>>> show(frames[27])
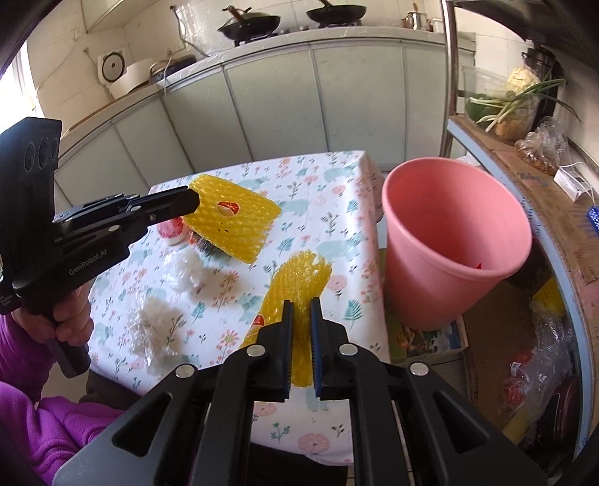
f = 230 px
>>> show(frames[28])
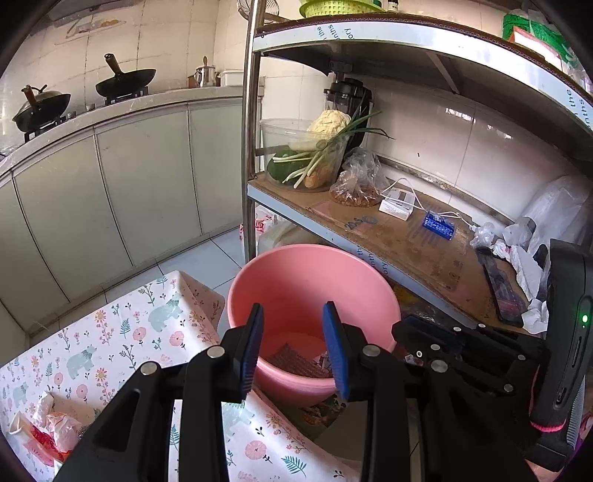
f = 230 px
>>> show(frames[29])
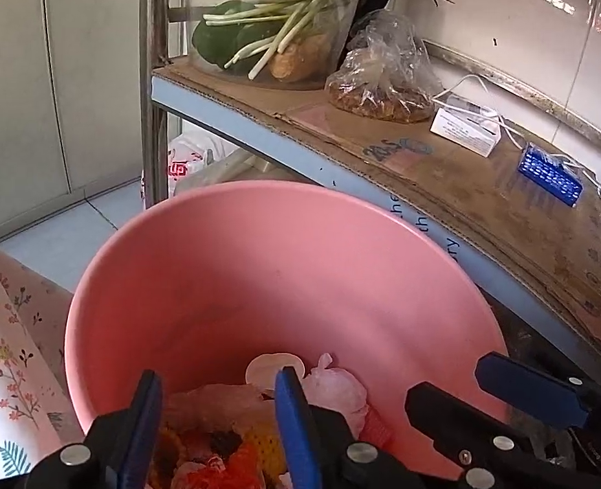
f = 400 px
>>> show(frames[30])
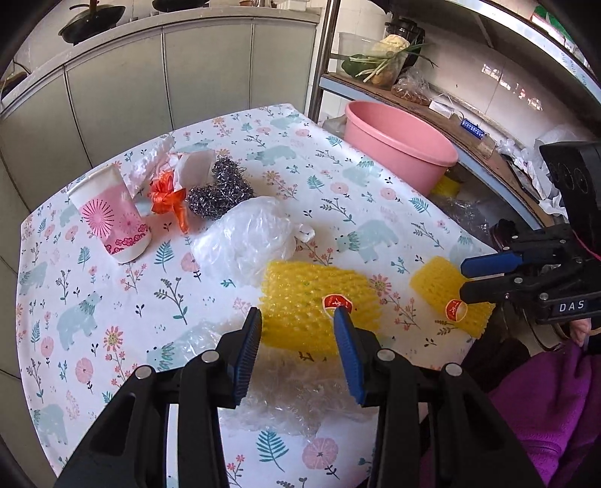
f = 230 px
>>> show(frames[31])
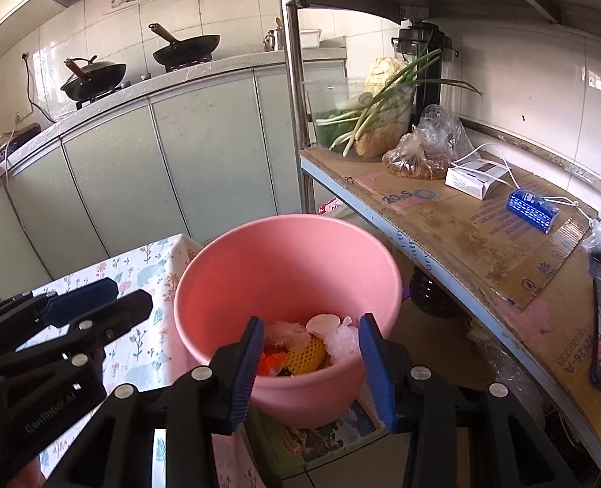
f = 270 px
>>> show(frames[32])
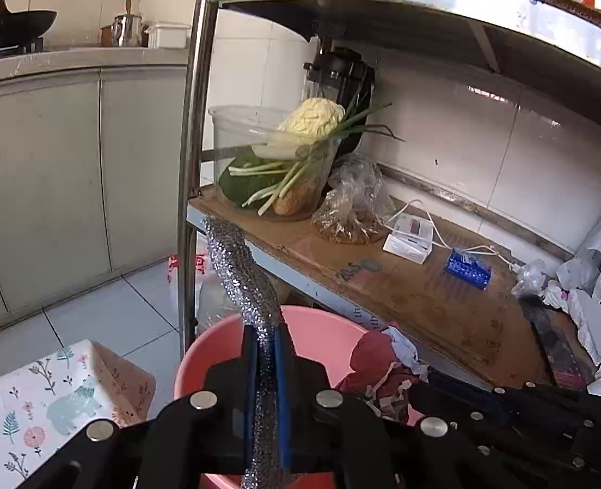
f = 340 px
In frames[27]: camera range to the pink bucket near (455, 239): 374 mm
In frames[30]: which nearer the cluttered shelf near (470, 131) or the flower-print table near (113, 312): the flower-print table
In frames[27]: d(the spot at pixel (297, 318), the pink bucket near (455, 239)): 401 mm
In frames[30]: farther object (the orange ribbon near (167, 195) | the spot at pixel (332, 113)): the spot at pixel (332, 113)
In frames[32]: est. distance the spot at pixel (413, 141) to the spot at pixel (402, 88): 121 mm
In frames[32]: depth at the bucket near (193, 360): 273 mm
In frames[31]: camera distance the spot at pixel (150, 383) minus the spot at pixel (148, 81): -501 mm
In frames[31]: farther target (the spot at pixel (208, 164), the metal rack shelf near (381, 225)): the spot at pixel (208, 164)
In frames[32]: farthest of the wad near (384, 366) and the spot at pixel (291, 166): the spot at pixel (291, 166)
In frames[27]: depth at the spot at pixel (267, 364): 74 mm
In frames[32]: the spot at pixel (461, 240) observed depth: 608 mm
